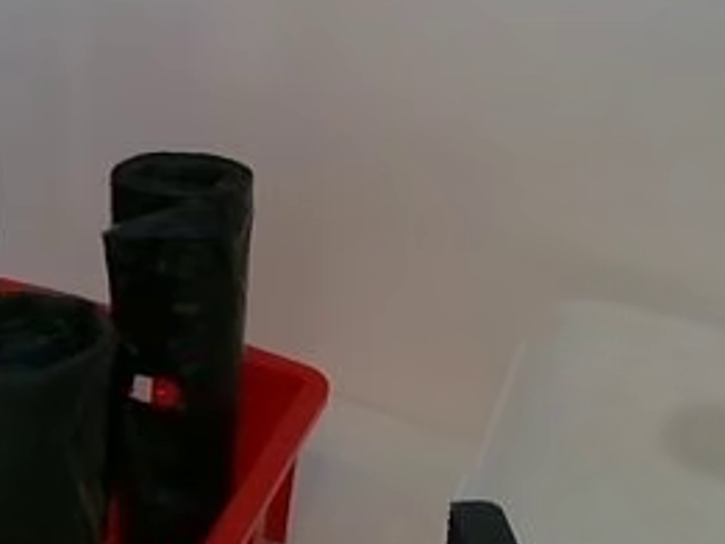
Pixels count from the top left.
[INFO] sensor-to-surface at <418, 154> distance: 19.0in
[INFO] farther one between the surface at <137, 498> and the surface at <190, 34>: the surface at <190, 34>
[INFO] camera-to-surface at <559, 456> distance: 16.9in
[INFO] distance between the surface at <495, 290> and the surface at <723, 265>: 3.6in
[INFO] the surface at <495, 290> observed depth: 19.6in
[INFO] the surface at <723, 265> camera range: 18.2in
[INFO] depth to the surface at <268, 87>: 19.2in
